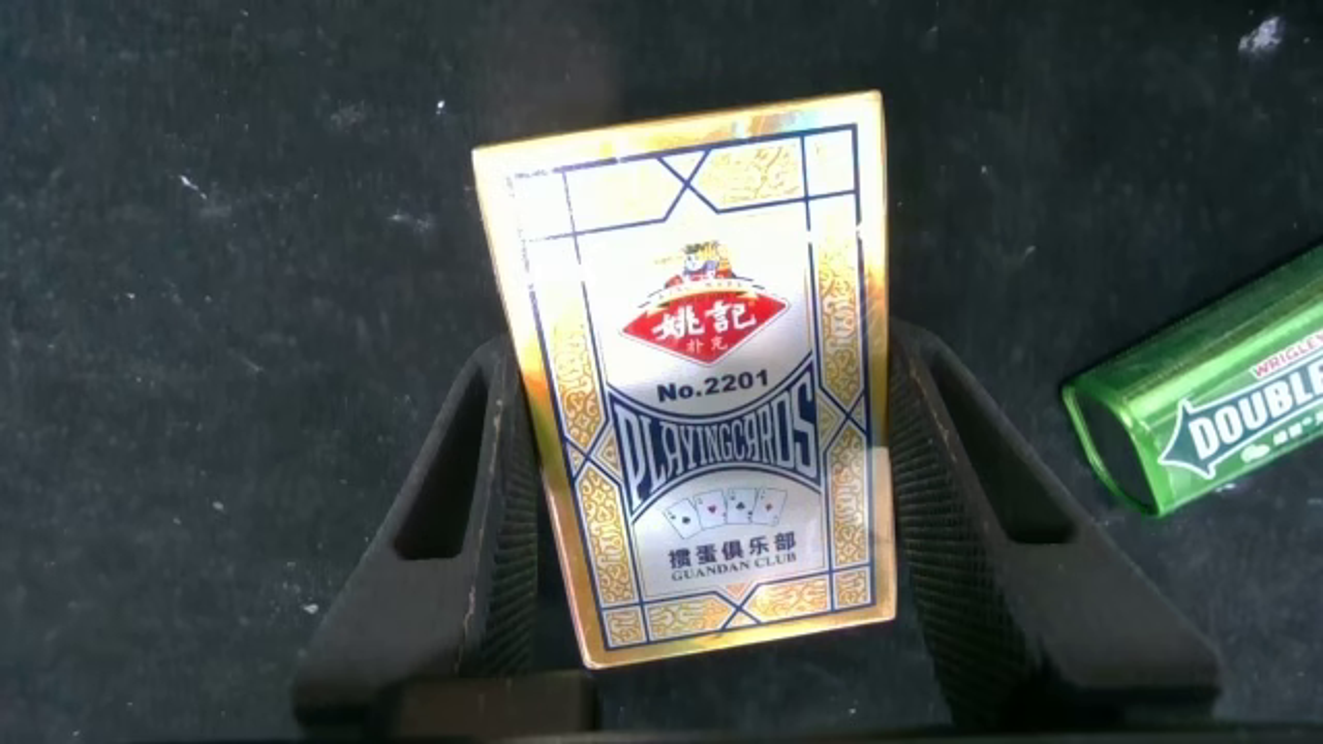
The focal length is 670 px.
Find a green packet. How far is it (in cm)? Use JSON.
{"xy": [1191, 410], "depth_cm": 11.4}
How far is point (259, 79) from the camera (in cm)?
10.3
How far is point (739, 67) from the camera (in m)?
0.107
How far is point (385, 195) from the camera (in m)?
0.109
